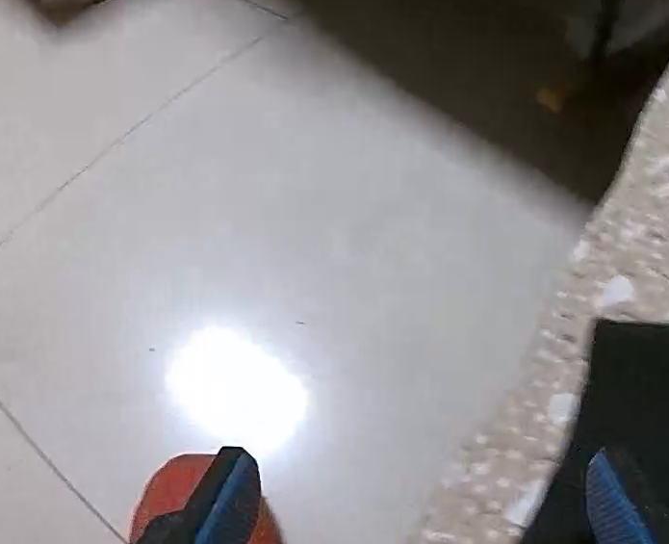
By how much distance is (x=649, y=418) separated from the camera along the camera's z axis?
0.136 metres

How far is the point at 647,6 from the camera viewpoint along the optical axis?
83.4 centimetres

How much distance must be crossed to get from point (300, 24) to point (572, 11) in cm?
42.8

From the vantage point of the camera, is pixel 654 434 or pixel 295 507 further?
pixel 295 507

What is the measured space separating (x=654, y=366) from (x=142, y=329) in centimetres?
47.4

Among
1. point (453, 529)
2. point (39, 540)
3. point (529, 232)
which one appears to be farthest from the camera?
point (529, 232)

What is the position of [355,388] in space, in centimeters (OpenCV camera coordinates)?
(1.7, 10.1, 51.0)

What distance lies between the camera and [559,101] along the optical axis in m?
0.586

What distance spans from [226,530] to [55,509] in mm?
443

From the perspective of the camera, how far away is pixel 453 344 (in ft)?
1.744

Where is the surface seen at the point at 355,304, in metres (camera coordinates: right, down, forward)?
(0.020, 0.030, 0.550)

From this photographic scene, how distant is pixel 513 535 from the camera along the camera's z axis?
0.162m

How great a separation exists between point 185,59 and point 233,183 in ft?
0.765

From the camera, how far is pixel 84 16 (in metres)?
0.794

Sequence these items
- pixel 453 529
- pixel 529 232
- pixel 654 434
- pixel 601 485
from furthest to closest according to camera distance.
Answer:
pixel 529 232 > pixel 453 529 > pixel 654 434 > pixel 601 485

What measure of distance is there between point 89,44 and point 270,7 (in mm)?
266

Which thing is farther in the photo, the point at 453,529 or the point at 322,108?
the point at 322,108

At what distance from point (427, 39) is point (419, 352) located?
1.488 feet

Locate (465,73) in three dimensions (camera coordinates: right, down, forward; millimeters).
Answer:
(163, -258, 722)

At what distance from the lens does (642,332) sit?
14.9 cm

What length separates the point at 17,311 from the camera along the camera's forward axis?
54.1 centimetres

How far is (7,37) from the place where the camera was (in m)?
0.779

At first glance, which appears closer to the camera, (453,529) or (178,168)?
(453,529)
